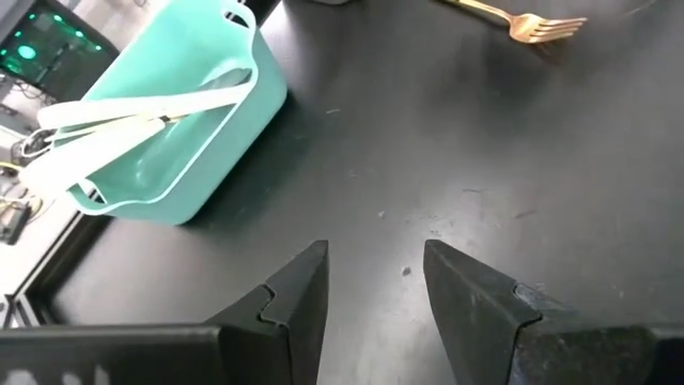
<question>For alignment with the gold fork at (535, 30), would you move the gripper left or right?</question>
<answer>right</answer>
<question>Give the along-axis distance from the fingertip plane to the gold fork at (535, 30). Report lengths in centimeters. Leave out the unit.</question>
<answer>18.8</answer>
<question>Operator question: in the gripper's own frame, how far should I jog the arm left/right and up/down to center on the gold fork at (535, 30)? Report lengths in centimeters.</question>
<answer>right: 13.2; up: 8.4</answer>
